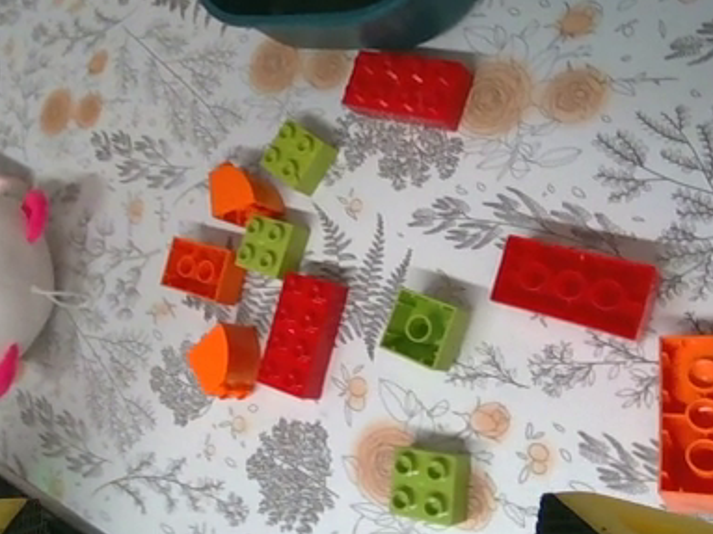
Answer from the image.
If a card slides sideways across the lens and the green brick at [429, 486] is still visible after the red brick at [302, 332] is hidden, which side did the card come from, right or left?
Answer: Left.
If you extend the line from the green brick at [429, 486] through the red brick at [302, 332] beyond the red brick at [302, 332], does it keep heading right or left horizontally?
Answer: Left.
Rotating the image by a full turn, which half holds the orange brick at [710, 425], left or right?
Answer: Right.
